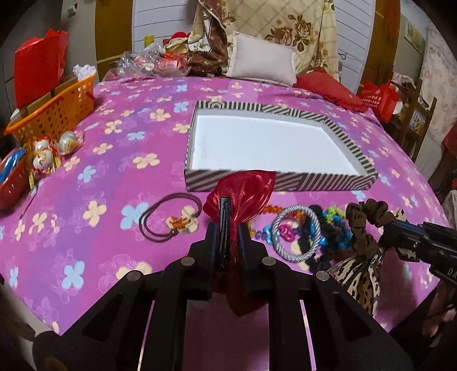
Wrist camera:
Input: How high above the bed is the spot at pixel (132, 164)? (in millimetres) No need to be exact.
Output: 0
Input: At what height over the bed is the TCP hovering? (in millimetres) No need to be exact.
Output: 51
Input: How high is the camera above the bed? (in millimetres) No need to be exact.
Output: 170
